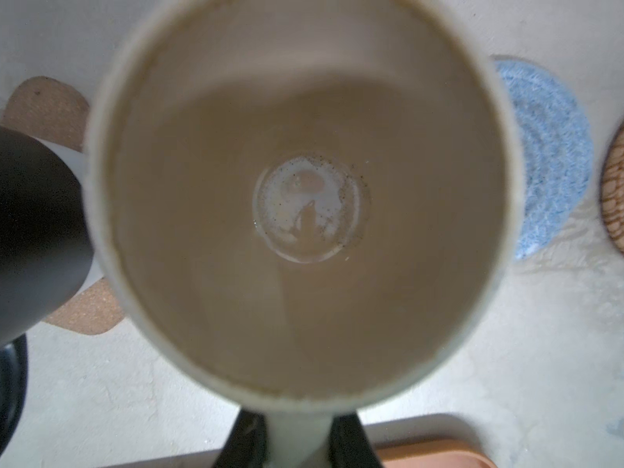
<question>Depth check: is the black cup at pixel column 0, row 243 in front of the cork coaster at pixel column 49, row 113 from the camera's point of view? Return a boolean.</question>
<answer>true</answer>
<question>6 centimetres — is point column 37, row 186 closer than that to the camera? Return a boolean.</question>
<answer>false</answer>
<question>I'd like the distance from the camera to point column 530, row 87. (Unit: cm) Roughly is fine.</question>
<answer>14 centimetres</answer>
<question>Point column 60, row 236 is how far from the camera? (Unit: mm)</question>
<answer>89 millimetres</answer>
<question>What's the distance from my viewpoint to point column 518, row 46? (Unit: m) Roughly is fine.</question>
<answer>0.15 metres</answer>
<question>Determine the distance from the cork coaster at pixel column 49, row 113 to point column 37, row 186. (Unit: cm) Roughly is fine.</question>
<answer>8 centimetres</answer>
